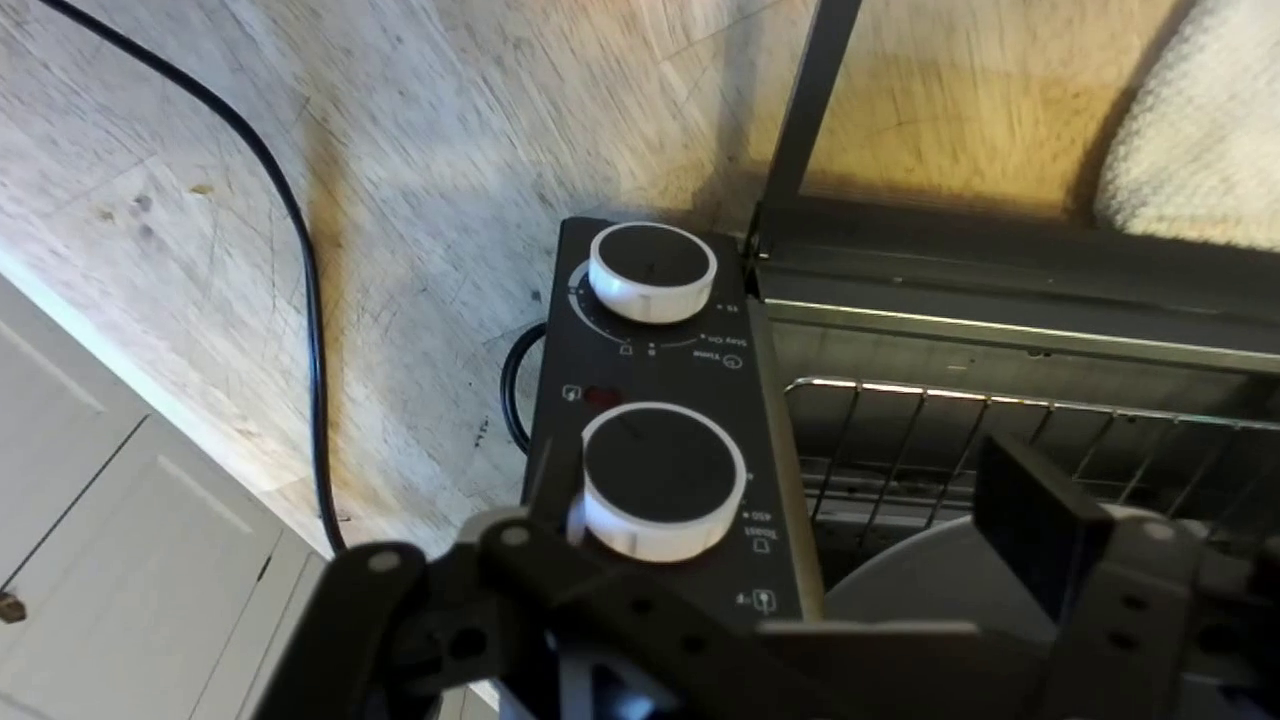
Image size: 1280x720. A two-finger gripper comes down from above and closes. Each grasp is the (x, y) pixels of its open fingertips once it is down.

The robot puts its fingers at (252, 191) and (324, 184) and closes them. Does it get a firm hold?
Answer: Yes

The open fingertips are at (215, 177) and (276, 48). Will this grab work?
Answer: Yes

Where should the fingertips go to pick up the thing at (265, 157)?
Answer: [[260, 203], [324, 191]]

